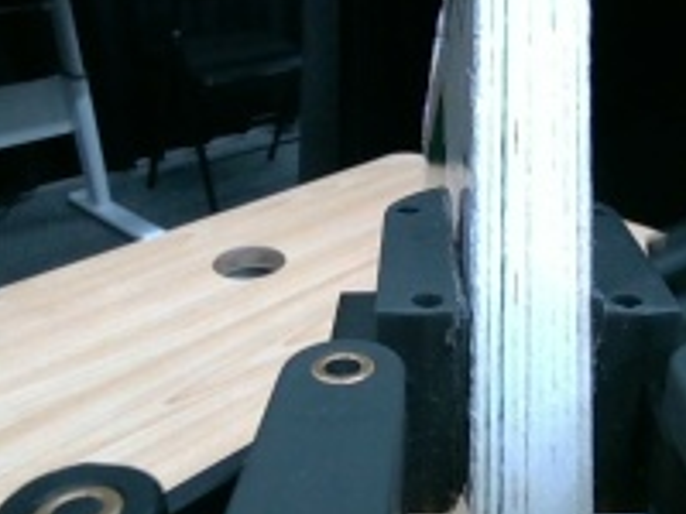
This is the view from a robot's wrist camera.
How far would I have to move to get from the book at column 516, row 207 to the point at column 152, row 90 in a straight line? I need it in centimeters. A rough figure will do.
223
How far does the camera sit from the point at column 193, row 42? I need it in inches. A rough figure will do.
79
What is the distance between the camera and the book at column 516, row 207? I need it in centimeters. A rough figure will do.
8
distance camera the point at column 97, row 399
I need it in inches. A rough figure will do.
16
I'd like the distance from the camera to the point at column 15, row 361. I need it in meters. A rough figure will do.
0.43
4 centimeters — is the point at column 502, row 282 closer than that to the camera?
no
